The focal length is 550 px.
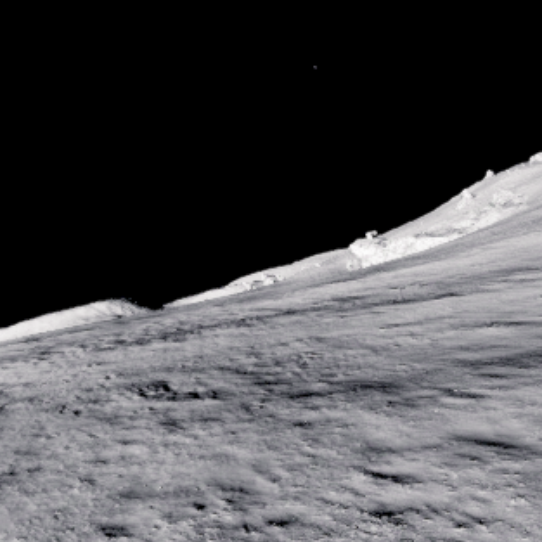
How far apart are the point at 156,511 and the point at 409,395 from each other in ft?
21.2

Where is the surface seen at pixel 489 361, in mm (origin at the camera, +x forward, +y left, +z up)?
(14526, -5165, -2246)

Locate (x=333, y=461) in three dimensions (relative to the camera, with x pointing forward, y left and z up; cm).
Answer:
(925, -94, -313)

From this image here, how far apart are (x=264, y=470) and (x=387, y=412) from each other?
335cm

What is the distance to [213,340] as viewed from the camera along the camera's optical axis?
2552 cm

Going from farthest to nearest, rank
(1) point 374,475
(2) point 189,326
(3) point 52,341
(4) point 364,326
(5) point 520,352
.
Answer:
(3) point 52,341
(2) point 189,326
(4) point 364,326
(5) point 520,352
(1) point 374,475

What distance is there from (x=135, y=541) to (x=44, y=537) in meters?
1.50

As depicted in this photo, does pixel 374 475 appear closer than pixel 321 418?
Yes

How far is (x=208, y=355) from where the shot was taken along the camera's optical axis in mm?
21312

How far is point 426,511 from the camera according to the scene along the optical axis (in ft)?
24.0

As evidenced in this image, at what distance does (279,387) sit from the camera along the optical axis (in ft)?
48.2

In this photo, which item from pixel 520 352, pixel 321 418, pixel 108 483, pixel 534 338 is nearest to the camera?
pixel 108 483

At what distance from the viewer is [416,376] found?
549 inches

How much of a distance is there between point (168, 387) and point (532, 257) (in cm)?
2510

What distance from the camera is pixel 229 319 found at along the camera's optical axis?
33.7 metres

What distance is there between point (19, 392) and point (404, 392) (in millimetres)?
14618

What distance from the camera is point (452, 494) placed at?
25.4 ft

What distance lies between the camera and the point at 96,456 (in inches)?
428

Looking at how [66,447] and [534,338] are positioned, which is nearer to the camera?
[66,447]

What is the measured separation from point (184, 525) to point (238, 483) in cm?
140

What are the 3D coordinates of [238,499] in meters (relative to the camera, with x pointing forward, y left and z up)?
(8.12, 0.53, -3.39)

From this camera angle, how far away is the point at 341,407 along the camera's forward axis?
39.9 ft
